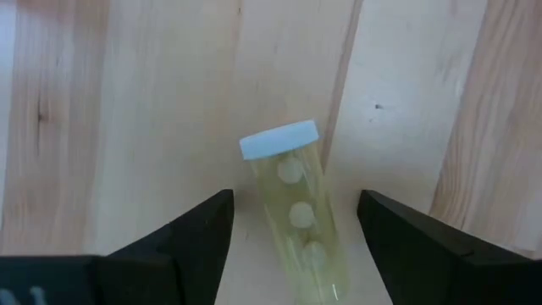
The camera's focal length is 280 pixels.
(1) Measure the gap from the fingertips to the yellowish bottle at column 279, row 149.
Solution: approx. 24 mm
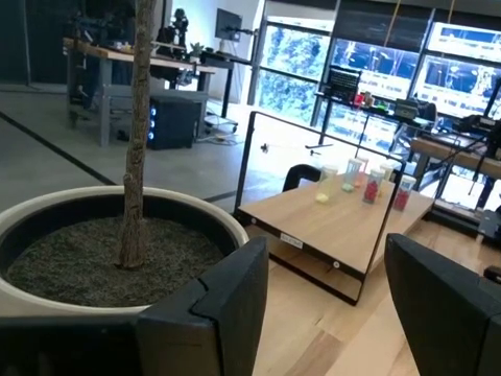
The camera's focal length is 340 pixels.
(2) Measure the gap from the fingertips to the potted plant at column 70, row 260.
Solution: approx. 149 mm
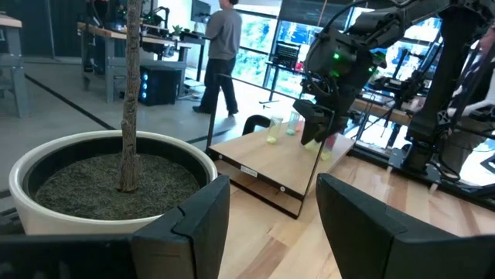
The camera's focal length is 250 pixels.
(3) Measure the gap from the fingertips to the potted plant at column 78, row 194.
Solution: approx. 141 mm
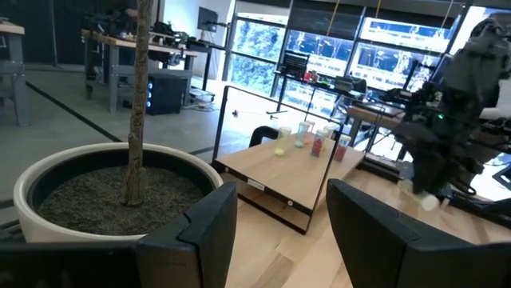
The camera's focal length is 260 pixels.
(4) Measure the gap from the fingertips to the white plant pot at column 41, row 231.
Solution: approx. 126 mm
